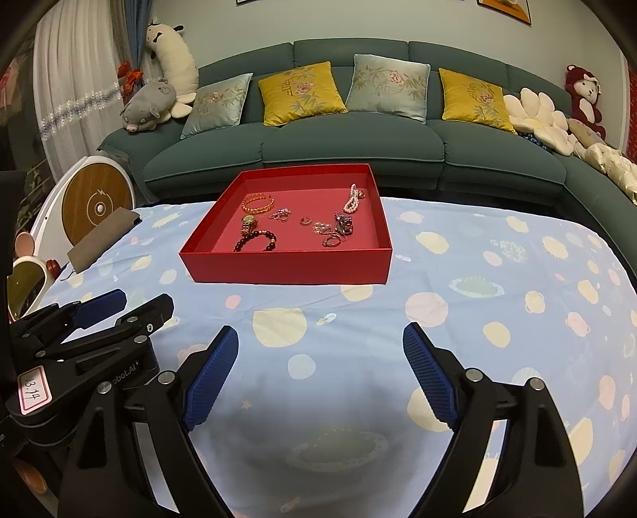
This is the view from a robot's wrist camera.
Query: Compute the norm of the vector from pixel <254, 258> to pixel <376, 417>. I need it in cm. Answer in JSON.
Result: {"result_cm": 19.2}
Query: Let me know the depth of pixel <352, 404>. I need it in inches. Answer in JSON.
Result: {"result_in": 6.7}
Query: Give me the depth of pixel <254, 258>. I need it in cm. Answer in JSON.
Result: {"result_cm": 25.1}
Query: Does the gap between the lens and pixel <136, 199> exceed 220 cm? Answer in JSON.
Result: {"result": false}
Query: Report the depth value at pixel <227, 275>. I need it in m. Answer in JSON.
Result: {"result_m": 0.276}
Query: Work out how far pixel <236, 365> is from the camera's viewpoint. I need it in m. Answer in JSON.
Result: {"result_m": 0.204}
